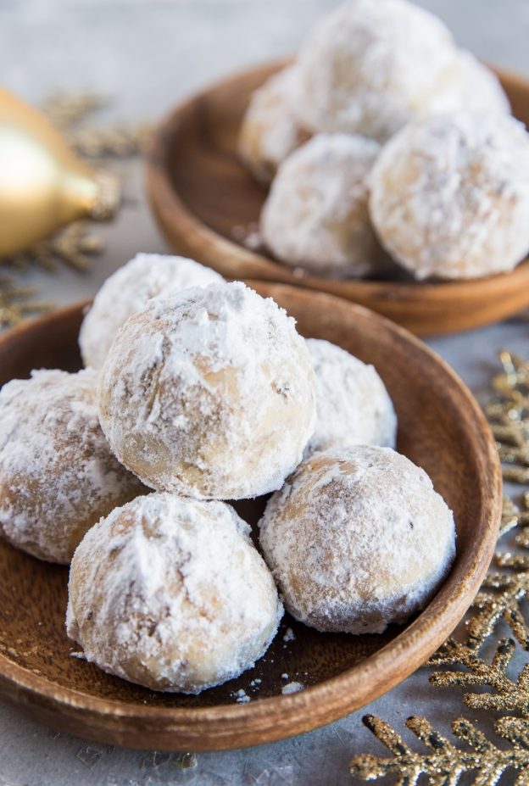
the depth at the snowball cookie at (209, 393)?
22.4 centimeters
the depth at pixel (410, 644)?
22.0 centimeters
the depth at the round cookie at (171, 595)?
21.8 centimeters
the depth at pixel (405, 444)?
27.8 centimeters
